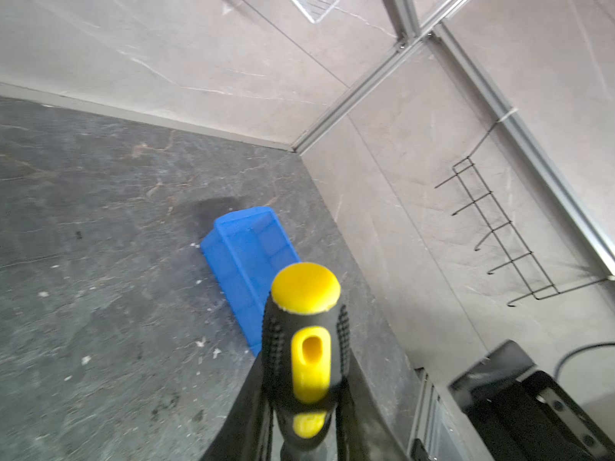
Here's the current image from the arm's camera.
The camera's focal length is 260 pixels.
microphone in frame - No
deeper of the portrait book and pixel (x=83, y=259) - No portrait book in view
far object the blue bin vs pixel (x=22, y=316) - The blue bin
